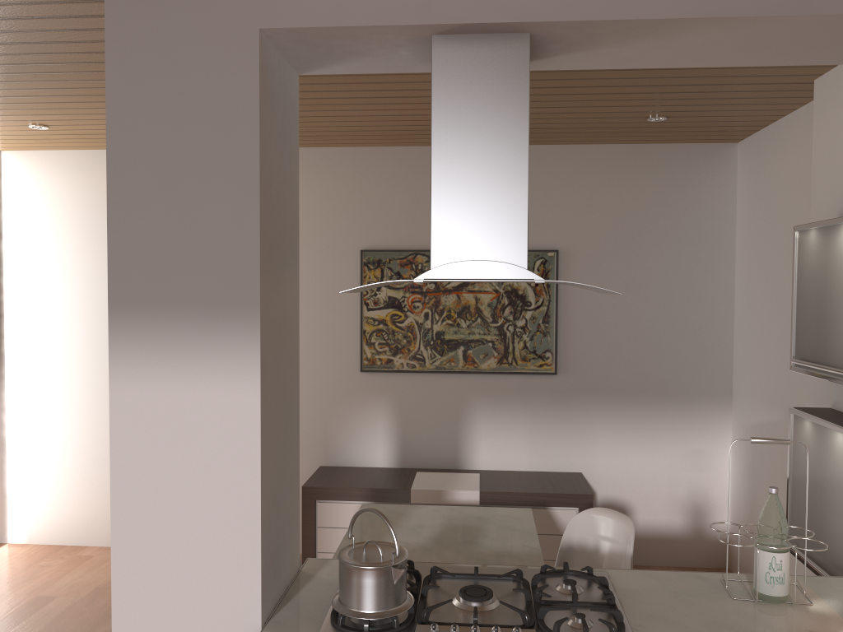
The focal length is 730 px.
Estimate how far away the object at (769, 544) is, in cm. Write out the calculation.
Endpoints: (773, 486), (770, 602)
Real span ≈ 33.0 cm
Span in pixels = sqrt((773 - 770)^2 + (602 - 486)^2) = 116 px
Depth = focal length * real span / span in pixels = 730 * 33.0 / 116 = 207.7 cm
